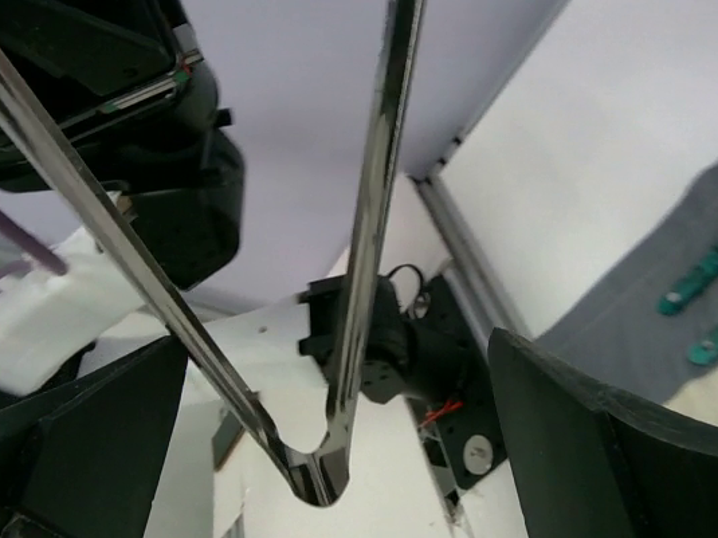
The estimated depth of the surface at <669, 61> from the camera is 37.6 cm.
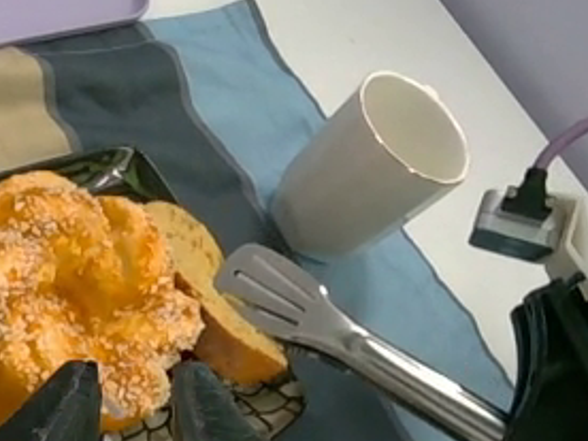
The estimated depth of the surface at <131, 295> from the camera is 36.4 cm.
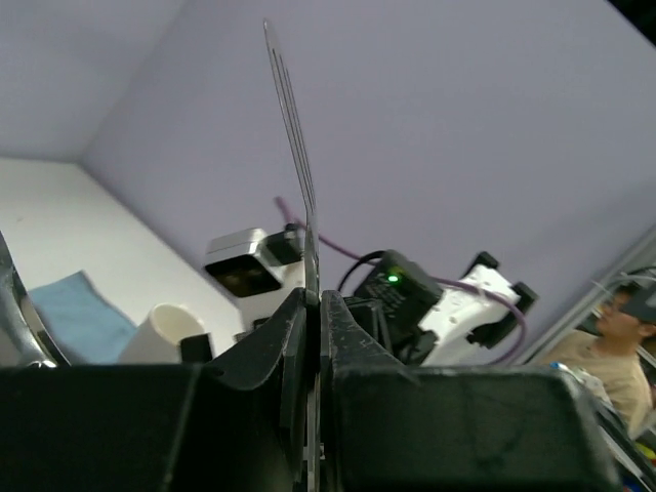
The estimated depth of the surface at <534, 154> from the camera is 77.1 cm.
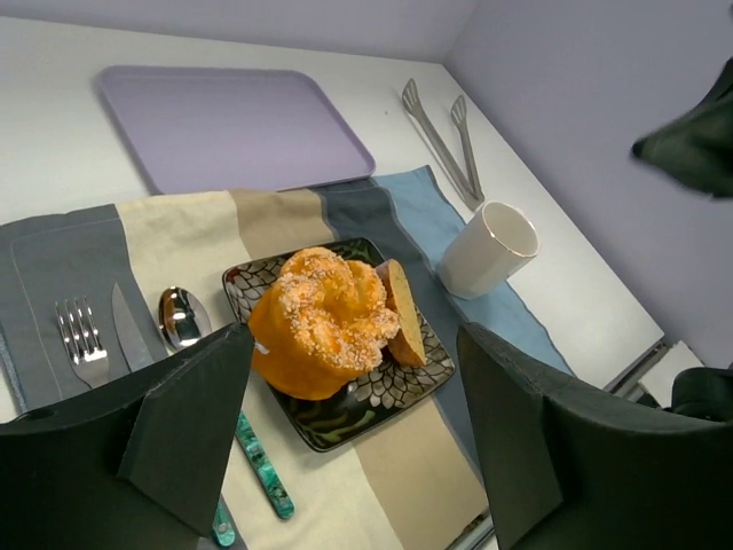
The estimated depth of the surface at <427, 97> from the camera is 84.6 cm.
